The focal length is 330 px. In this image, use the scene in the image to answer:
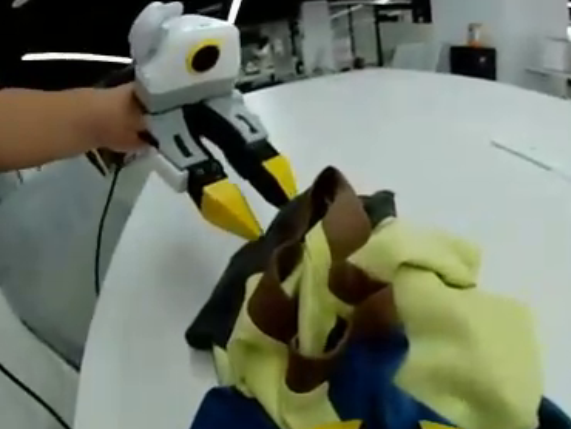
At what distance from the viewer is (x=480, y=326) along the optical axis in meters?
0.11

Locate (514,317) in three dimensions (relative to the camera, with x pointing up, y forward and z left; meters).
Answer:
(-0.045, 0.116, -0.103)

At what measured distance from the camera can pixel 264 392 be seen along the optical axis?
12.9cm

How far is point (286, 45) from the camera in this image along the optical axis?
17.269ft

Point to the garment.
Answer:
(412,323)

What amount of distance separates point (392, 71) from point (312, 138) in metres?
1.21

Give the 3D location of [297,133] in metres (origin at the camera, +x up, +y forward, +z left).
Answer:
(0.165, 0.657, -0.018)

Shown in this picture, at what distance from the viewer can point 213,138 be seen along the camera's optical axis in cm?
26.0

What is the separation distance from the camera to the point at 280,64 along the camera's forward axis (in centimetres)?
538.2

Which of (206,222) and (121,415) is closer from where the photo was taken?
(121,415)

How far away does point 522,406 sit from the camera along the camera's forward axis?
8.8 centimetres

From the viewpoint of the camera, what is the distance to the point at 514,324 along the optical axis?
114 millimetres

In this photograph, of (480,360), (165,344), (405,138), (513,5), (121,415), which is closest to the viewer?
(480,360)

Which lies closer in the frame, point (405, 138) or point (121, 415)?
point (121, 415)

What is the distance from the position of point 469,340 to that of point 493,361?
14 millimetres

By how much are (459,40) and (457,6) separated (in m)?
0.38

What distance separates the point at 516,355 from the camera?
104 millimetres

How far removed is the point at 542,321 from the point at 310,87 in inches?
54.82
